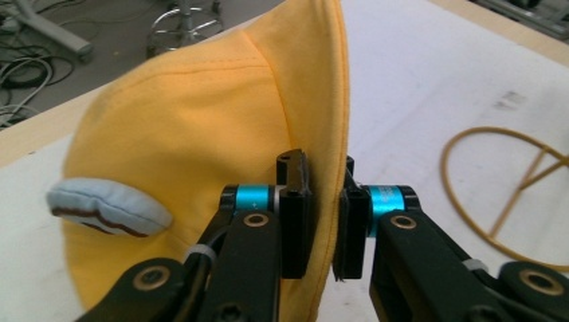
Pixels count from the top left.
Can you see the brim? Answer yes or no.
Yes
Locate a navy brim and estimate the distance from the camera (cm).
Not in view
